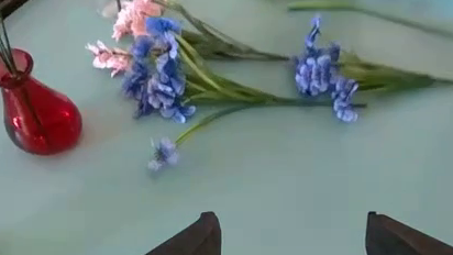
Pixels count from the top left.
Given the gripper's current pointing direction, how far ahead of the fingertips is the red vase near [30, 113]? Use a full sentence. The red vase near [30, 113] lies ahead of the gripper tips, along the gripper axis, by 22.7 centimeters.
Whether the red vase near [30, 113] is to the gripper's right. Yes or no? No
